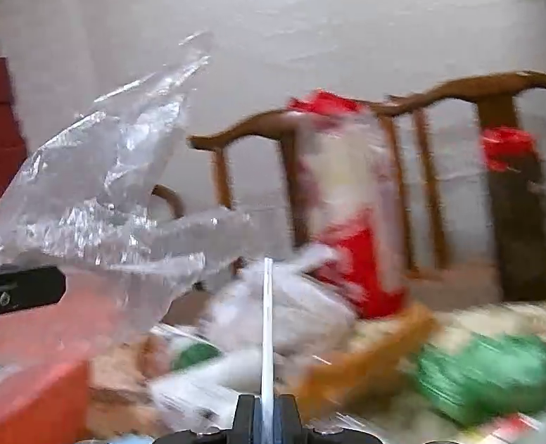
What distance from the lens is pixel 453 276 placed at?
1.953 ft

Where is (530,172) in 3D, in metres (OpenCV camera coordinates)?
(0.248, -0.053, 0.468)

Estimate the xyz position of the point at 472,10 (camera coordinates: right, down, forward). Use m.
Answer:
(0.523, -0.574, 1.253)

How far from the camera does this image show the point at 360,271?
53.5 cm

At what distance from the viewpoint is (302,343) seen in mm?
454

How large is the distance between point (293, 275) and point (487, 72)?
1.044m

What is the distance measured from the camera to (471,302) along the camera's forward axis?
20.56 inches

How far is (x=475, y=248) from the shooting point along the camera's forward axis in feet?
4.543

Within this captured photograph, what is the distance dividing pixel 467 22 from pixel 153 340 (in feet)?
3.904

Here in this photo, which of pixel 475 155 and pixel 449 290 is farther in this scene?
pixel 475 155

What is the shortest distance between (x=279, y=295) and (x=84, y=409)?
0.712ft

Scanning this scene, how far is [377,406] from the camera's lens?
33.6 cm

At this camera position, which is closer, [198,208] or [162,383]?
[162,383]

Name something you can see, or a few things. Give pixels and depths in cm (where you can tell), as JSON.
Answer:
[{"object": "red-and-white package", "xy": [353, 219], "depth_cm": 52.7}, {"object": "thin flat white plastic stick", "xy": [267, 318]}, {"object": "green packet", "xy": [485, 381], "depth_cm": 29.5}]

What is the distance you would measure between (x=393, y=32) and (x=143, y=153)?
1192 mm

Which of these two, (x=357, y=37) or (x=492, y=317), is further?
(x=357, y=37)

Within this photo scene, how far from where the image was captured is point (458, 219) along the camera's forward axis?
4.529 ft

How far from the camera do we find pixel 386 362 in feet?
1.099
